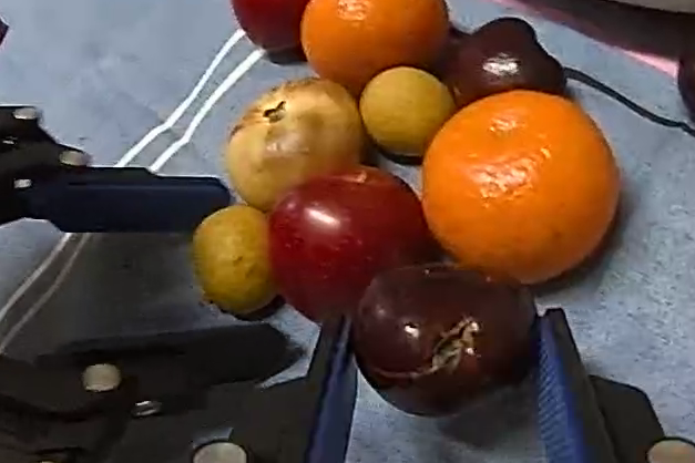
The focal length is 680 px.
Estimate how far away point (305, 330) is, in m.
0.170
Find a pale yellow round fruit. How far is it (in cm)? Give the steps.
Location: (406, 102)
Endpoints: (376, 144), (428, 73)
Size in pixels = √((428 - 376)² + (144 - 73)²) = 88 px
True size ≈ 2.4 cm
Distance = focal length × true size / size in pixels = 680 × 2.4 / 88 = 18.5 cm
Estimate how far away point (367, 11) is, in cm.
18.9
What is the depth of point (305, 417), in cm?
8.6
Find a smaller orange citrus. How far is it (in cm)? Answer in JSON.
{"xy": [376, 17], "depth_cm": 18.9}
